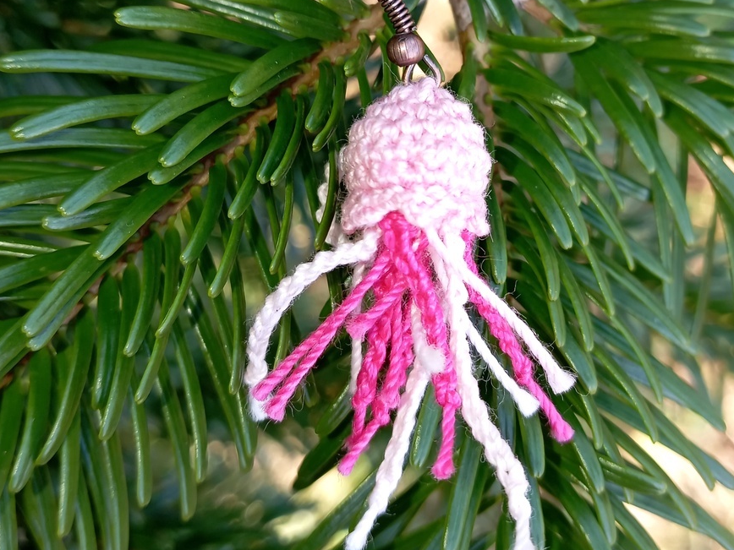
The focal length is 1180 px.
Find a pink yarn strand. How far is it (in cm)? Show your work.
Position in the image: (515, 355)
Opposite edges: (463, 236), (565, 441)
Apparent size = √((565 - 463)² + (441 - 236)²) = 229 px
Actual size ≈ 1.8 cm
Depth = focal length · actual size / apparent size = 1180 · 1.8 / 229 = 9.3 cm
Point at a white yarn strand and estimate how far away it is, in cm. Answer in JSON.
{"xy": [483, 415], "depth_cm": 9.3}
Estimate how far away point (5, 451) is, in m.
0.095
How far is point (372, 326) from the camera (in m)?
0.098
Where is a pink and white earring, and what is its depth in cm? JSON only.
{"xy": [413, 278], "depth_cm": 9.8}
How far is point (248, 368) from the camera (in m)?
0.096
